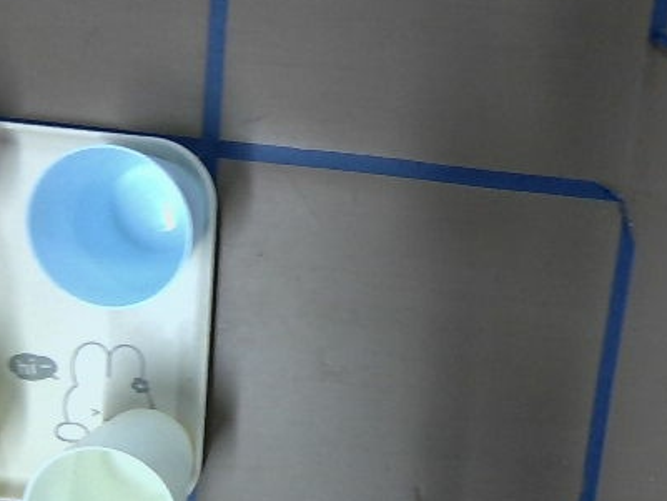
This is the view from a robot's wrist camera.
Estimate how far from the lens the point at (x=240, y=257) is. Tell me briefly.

That's 17.5 inches.

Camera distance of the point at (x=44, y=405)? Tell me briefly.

It's 18.3 inches away.

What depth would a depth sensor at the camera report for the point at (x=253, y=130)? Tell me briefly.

Roughly 17.1 inches from the viewpoint.

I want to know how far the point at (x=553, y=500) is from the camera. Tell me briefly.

Roughly 18.1 inches.

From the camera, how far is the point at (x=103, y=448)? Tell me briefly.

Looks like 15.4 inches.

